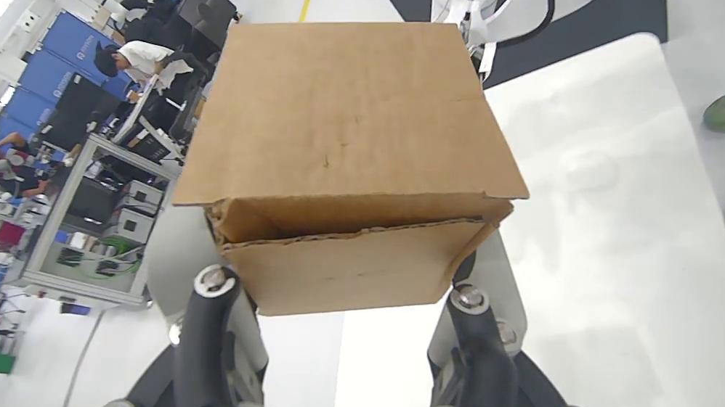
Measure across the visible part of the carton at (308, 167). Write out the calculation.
Real size ≈ 8.5 cm
Edge pixels: (181, 174), (513, 157)
Size in pixels = √((513 - 181)² + (174 - 157)²) = 332 px
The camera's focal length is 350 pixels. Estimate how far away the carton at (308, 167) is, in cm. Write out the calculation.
Distance = focal length × real size / size in pixels = 350 × 8.5 / 332 = 9.0 cm
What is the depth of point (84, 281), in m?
2.57
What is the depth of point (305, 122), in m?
0.10
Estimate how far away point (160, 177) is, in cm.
317.6
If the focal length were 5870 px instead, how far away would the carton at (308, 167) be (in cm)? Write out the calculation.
Distance = focal length × real size / size in pixels = 5870 × 8.5 / 332 = 150.3 cm
